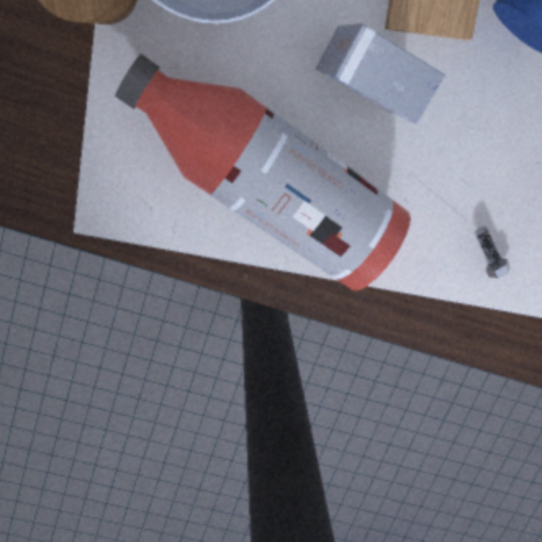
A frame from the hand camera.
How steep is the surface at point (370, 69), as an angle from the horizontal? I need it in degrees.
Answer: about 0 deg
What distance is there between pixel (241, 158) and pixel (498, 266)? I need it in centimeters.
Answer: about 21.5 cm
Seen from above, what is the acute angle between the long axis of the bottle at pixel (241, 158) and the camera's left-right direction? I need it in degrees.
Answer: about 35 deg
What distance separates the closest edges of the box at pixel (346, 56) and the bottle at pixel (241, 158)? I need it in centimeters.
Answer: about 3.7 cm
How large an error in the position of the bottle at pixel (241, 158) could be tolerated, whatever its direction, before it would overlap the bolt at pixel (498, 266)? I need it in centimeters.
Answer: about 6.4 cm
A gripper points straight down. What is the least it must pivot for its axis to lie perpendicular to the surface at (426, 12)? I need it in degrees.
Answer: about 0 deg
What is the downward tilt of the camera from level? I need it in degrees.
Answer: about 71 deg
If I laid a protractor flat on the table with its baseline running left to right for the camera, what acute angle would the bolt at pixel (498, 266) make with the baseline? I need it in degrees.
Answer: about 60 deg
